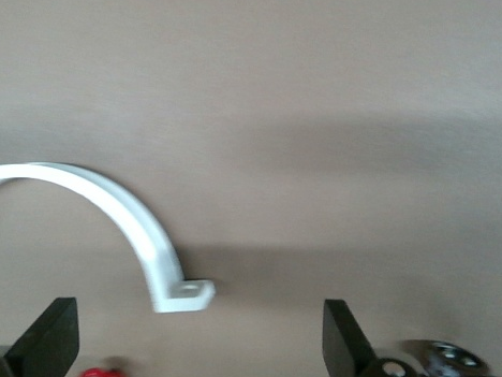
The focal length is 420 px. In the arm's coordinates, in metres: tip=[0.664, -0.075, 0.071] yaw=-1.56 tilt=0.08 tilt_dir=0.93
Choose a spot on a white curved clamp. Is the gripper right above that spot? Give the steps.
White curved clamp: at (131, 218)
Spot straight below the gripper: (217, 266)
Error right in the image ≈ -0.043 m
Error up in the image ≈ 0.032 m
Image right, in the arm's axes = (cos(yaw), sin(yaw)) = (cos(-1.56), sin(-1.56)) = (0.011, -1.000)
Image up, in the arm's axes = (-sin(yaw), cos(yaw)) = (1.000, 0.011)
Move = error right × image right + error up × image up = -0.043 × (0.011, -1.000) + 0.032 × (1.000, 0.011) = (0.032, 0.043) m
Goal = tip + move = (0.664, -0.075) + (0.032, 0.043) = (0.696, -0.032) m
Distance to move = √(0.032² + 0.043²) = 0.054 m
Lined up (within 0.02 m)? 0.054 ≥ 0.02, so no
